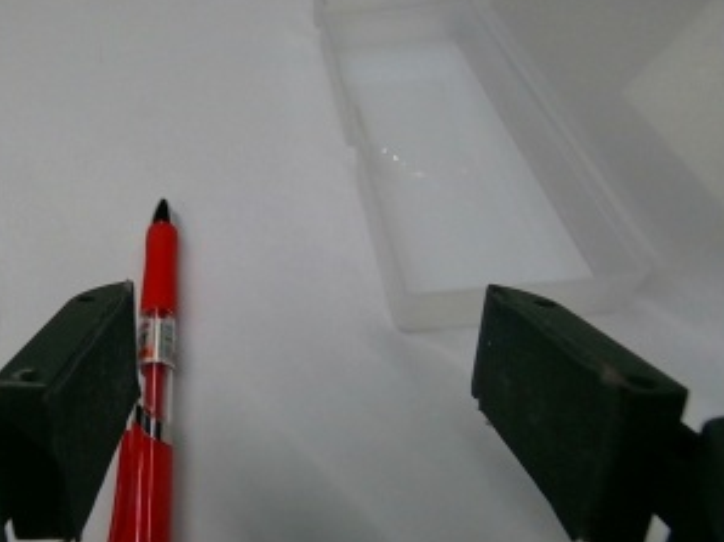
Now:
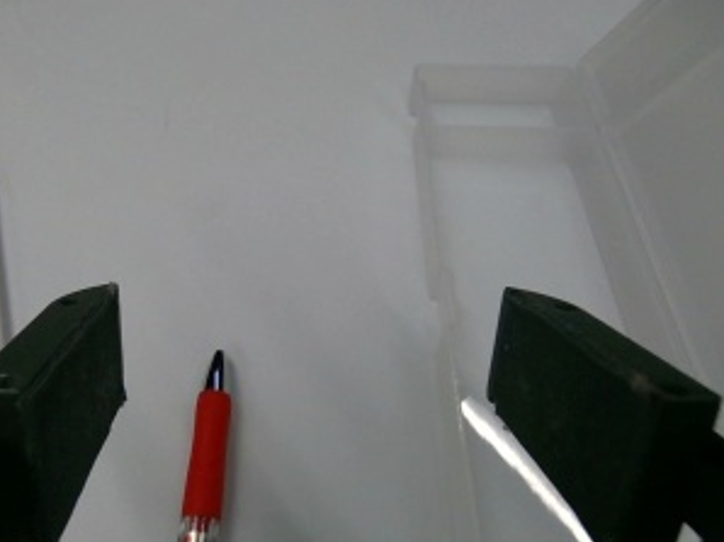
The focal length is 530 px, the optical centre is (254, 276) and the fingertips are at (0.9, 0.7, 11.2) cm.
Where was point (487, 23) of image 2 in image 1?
out of view
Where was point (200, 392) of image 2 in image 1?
[149, 228]
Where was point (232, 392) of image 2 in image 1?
[178, 227]
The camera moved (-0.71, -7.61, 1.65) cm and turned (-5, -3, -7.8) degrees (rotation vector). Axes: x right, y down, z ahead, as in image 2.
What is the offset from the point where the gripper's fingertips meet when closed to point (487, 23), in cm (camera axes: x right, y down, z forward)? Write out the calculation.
Match in image 1: out of view, so can't triangulate
Depth ≈ 29.3 cm
Right of the camera ≈ 13.0 cm
Down from the camera ≈ -14.2 cm
Offset = (right, down, depth) - fingertips = (13.0, -14.2, 29.3) - (0.9, 0.7, 11.2) = (12.1, -14.9, 18.1) cm
Between the fingers? no
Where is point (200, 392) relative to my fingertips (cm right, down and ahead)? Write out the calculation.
Match in image 1: (149, 228)
Lens distortion: small
Corrected for the turn = (149, 228) rotated by (5, 3, 7.8) degrees = (187, 170)
Shift in y = 170 - 392 = -222 px
Pixels from centre = 170 - 276 = -106 px
Depth = (focal length * move down - pixels from centre * move ahead) / shift = (530 * (-7.61) - (-106) * 1.65) / (-222) = (-4033.3 - (-174.9)) / (-222) = -3858.4 / (-222) = 17.4 cm
Right of the camera = (x - centre x) * depth / focal length = (200 - 254) * 17.4 / 530 = -1.8 cm
Down from the camera = (y - centre y) * depth / focal length = (392 - 276) * 17.4 / 530 = 3.8 cm
Offset = (right, down, depth) - fingertips = (-1.8, 3.8, 17.4) - (0.9, 0.7, 11.2) = (-2.7, 3.1, 6.2) cm
Between the fingers? no
